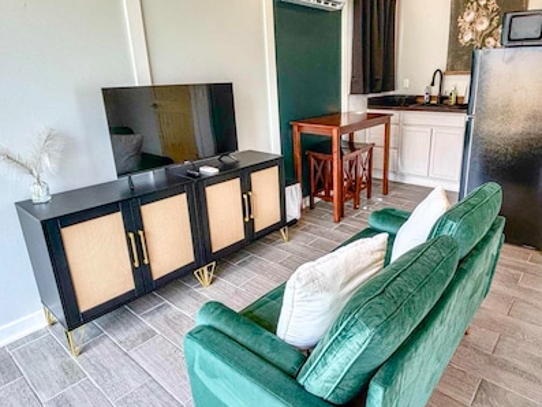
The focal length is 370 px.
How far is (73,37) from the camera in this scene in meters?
2.10

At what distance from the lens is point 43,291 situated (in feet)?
7.12

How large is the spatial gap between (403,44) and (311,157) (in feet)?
7.37

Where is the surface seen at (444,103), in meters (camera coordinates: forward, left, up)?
(4.18, -2.13, 1.23)

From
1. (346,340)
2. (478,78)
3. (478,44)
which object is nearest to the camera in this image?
(346,340)

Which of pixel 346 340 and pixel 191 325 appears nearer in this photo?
pixel 346 340

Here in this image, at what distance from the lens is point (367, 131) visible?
14.5 ft

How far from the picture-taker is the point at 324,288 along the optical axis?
1.10 metres

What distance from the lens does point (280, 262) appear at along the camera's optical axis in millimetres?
2755

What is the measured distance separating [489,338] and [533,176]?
1.33 metres

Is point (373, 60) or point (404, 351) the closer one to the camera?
point (404, 351)

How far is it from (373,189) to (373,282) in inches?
134

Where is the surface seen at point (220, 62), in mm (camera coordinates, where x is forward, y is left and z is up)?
(2791, 360, 1073)

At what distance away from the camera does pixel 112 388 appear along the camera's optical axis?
5.98 ft

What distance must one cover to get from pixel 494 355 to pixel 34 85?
8.86 ft

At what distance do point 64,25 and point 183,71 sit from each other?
2.39 feet

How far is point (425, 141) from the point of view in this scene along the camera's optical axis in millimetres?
4019

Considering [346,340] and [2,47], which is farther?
[2,47]

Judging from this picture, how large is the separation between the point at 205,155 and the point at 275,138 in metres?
0.95

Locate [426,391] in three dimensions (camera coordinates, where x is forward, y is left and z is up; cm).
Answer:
(124, -54, -64)

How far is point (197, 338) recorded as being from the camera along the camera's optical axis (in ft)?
4.07

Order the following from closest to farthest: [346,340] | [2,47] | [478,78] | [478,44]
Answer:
[346,340] → [2,47] → [478,78] → [478,44]

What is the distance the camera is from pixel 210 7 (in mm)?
2641
